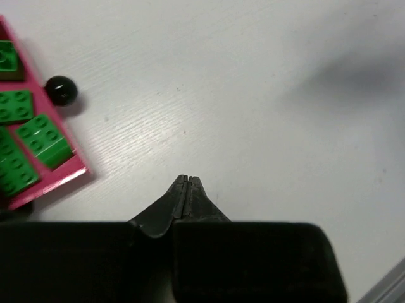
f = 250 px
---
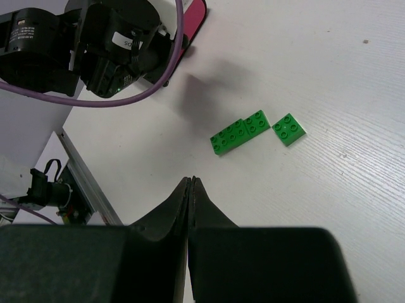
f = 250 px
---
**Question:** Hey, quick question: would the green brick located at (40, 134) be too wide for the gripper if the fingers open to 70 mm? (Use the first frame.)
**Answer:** No.

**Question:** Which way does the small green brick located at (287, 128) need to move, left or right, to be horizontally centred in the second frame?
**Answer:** left

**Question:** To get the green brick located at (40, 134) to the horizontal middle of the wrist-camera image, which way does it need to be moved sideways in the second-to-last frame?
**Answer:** right

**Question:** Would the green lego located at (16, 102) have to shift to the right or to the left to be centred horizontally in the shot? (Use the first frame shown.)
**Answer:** right

